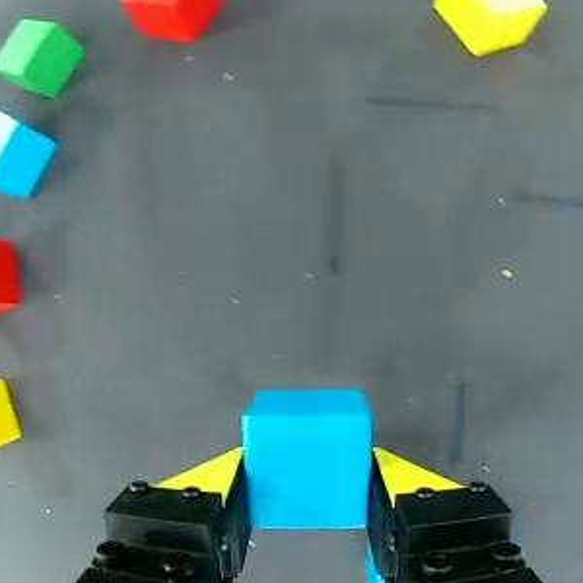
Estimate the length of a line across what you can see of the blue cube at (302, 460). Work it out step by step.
Actual size ≈ 2.9 cm
Opposite edges: (245, 460), (370, 460)
Apparent size = 370 - 245 = 125 px
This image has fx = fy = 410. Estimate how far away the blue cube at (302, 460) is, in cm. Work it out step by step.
Distance from the camera = focal length * actual size / apparent size = 410 * 2.9 / 125 = 9.5 cm
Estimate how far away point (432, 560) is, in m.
0.063
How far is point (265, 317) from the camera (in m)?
0.146
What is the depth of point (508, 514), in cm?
6.7
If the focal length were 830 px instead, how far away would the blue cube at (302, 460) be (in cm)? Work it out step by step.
Distance from the camera = focal length * actual size / apparent size = 830 * 2.9 / 125 = 19.3 cm
